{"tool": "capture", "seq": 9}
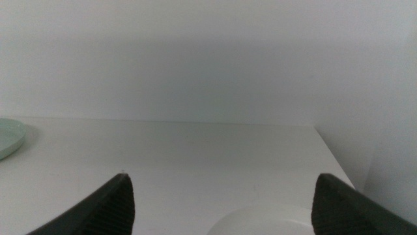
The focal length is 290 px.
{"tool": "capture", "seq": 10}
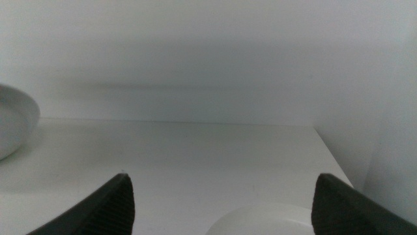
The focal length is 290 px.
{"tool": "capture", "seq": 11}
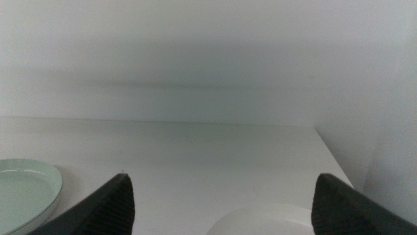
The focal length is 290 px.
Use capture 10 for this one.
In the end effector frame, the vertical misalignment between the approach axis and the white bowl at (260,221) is 180mm down.
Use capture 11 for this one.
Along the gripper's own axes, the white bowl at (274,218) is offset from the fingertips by 75mm to the right, 180mm down and 207mm forward.
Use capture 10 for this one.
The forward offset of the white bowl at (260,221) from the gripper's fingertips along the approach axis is 203mm.
